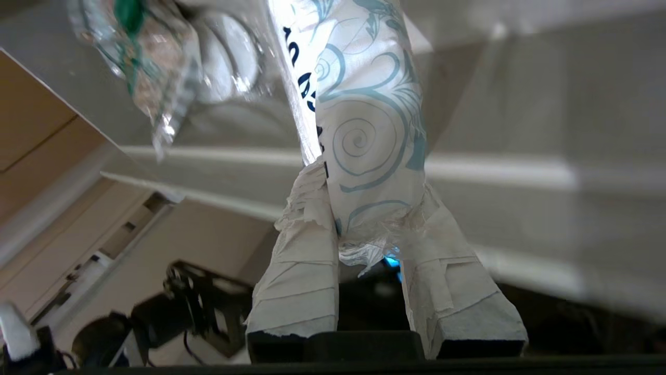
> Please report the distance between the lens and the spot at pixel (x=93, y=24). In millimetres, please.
536 mm
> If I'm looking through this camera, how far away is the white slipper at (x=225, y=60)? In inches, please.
18.0 in
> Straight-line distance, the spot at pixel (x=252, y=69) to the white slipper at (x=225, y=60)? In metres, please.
0.040 m
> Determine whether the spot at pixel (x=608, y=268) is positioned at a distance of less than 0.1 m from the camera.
no
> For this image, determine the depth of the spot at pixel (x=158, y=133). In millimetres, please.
530 mm
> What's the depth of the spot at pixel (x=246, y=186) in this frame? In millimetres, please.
330 mm
